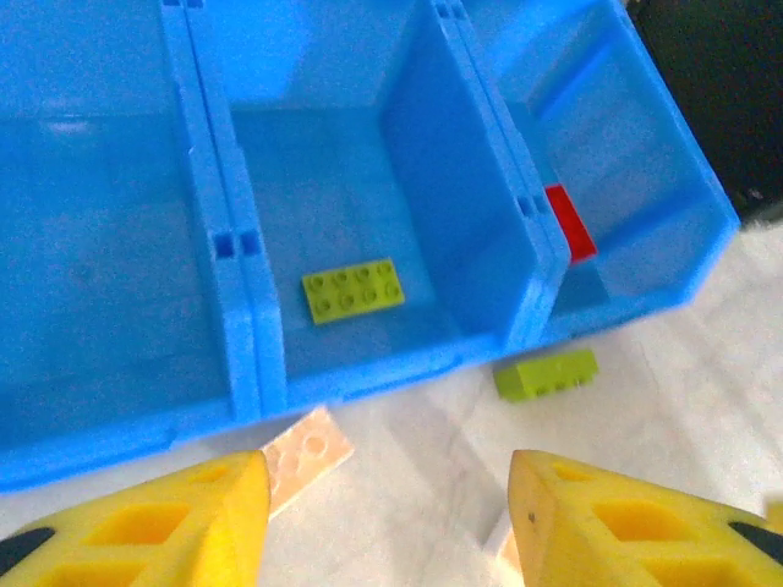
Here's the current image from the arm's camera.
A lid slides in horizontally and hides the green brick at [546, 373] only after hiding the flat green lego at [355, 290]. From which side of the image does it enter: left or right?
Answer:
left
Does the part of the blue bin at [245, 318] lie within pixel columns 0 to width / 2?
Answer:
yes
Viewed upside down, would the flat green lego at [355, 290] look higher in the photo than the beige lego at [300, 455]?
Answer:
no
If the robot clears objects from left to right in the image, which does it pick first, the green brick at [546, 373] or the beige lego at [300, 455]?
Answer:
the beige lego
